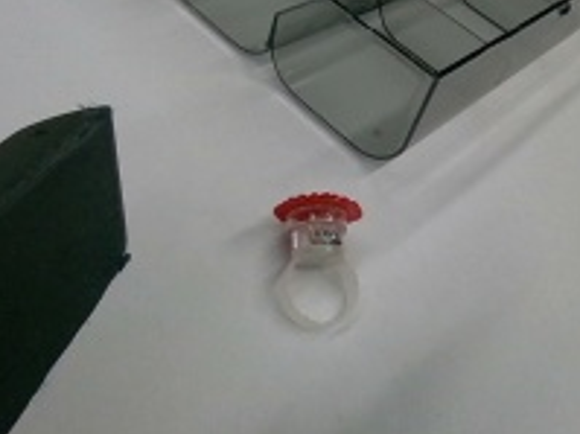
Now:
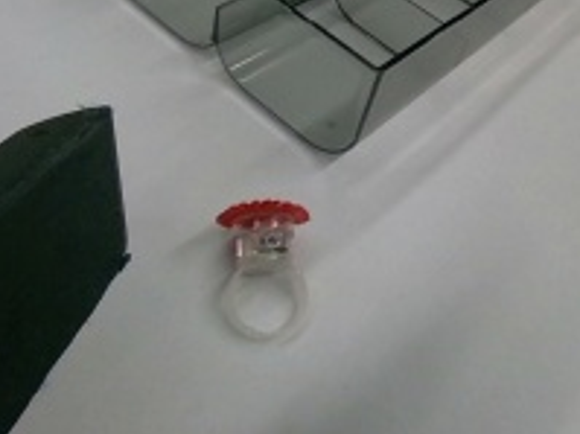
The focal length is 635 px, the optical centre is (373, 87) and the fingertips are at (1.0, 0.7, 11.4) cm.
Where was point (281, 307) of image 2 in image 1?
[332, 299]
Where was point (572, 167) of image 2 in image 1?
out of view
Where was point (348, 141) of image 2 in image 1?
[396, 147]
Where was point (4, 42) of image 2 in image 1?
[67, 37]
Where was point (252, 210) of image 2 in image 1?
[310, 203]
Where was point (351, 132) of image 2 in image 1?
[400, 138]
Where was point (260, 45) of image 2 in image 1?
[314, 53]
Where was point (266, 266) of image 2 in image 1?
[317, 260]
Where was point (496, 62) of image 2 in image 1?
[533, 87]
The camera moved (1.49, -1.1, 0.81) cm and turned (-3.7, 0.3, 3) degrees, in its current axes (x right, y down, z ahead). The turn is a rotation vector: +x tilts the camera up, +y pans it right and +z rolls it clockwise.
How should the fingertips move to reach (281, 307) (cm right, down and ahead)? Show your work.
Same point in image 1: (332, 299)
Lens distortion: small
Corrected for the turn = (332, 299) rotated by (3.7, -0.3, -3) degrees = (339, 256)
Disparity in x = 339 - 281 = 58 px
Pixels from centre = 339 - 373 = -34 px
Depth = (focal length * move right - pixels from centre * move ahead) / disparity = (635 * 1.49 - (-34) * 0.81) / 58 = (946.15 - (-27.54)) / 58 = 973.69 / 58 = 16.8 cm
Right of the camera = (x - centre x) * depth / focal length = (281 - 373) * 16.8 / 635 = -2.4 cm
Down from the camera = (y - centre y) * depth / focal length = (307 - 87) * 16.8 / 635 = 5.8 cm
From the fingertips = (right, down, depth) - fingertips = (-2.4, 5.8, 16.8) - (1.0, 0.7, 11.4) = (-3.4, 5.1, 5.4) cm
Between the fingers? no
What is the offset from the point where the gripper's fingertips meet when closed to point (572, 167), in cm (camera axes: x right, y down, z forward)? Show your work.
Same point in image 1: out of view, so can't triangulate
Depth: about 23.6 cm
Right of the camera = (x - centre x) * depth / focal length = (572 - 373) * 23.6 / 635 = 7.4 cm
Down from the camera = (y - centre y) * depth / focal length = (167 - 87) * 23.6 / 635 = 3.0 cm
From the fingertips = (right, down, depth) - fingertips = (7.4, 3.0, 23.6) - (1.0, 0.7, 11.4) = (6.4, 2.3, 12.2) cm
Between the fingers? no
